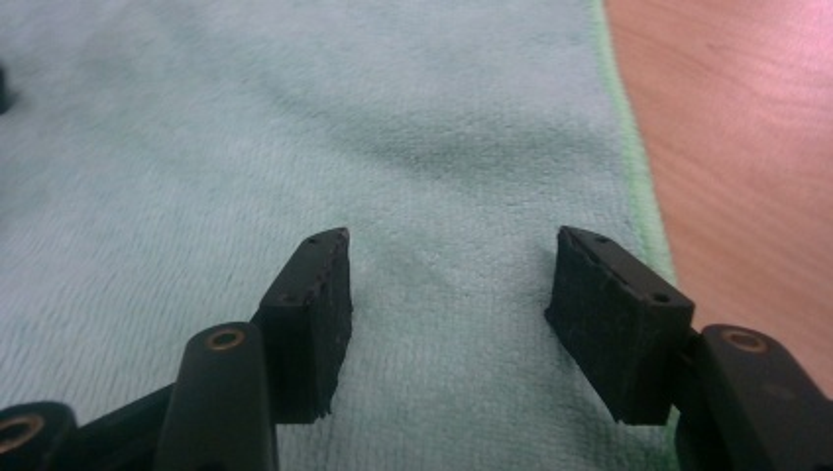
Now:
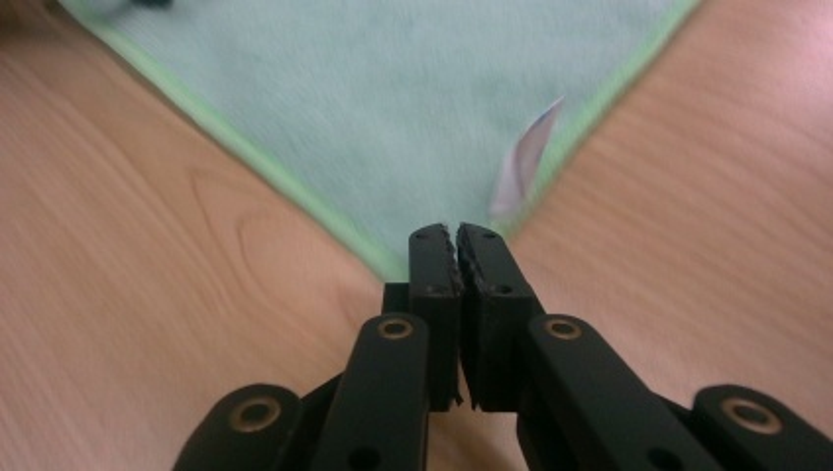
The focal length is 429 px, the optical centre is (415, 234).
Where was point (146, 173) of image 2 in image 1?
out of view
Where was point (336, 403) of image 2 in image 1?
on the gripper
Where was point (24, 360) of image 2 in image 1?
out of view
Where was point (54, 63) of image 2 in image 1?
out of view
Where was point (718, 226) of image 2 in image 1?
out of view
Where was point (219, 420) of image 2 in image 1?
on the gripper
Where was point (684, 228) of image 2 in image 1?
out of view
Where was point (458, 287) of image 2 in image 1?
on the gripper
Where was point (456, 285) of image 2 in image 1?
on the gripper
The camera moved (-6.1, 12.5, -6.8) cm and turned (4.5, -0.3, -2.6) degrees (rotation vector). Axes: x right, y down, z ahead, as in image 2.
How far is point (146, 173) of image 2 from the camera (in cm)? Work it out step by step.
In image 1: out of view, so can't triangulate
Estimated depth ≈ 14.5 cm
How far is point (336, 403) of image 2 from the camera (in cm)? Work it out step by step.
In image 1: it moves with the camera, so can't triangulate
Estimated depth ≈ 5.3 cm
